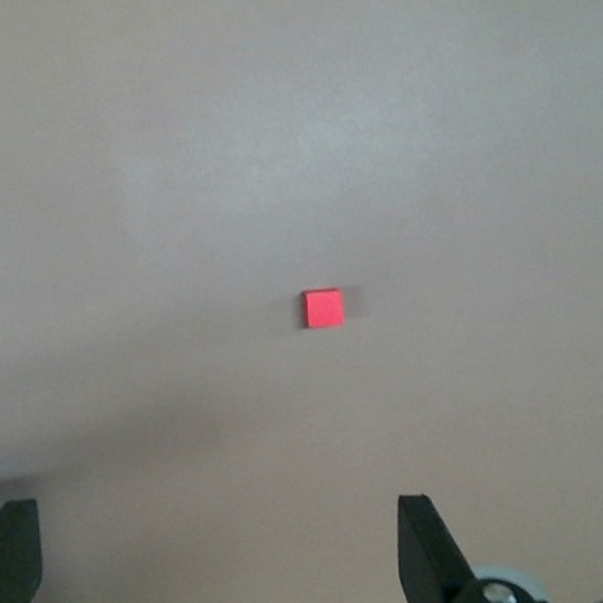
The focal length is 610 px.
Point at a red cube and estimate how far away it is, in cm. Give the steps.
Location: (324, 305)
Edges: (304, 309), (342, 306)
Size in pixels = sqrt((342 - 304)**2 + (309 - 306)**2) = 38 px
Actual size ~ 3.9 cm
Distance = focal length * actual size / size in pixels = 610 * 3.9 / 38 = 62.6 cm
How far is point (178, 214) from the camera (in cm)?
63.9
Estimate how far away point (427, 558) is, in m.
0.120
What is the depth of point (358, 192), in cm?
64.3
